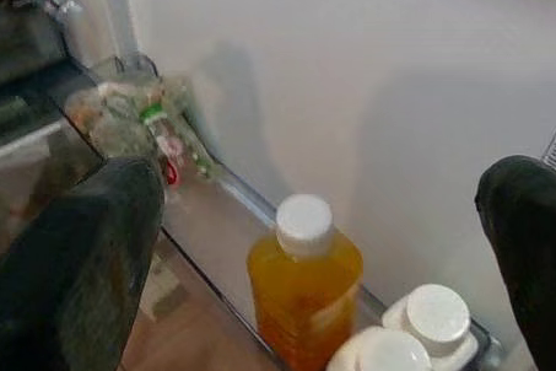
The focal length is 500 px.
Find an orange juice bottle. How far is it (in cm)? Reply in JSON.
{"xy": [305, 283], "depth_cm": 27.8}
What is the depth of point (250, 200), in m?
0.520
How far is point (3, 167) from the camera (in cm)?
64.1
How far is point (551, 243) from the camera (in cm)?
7.5
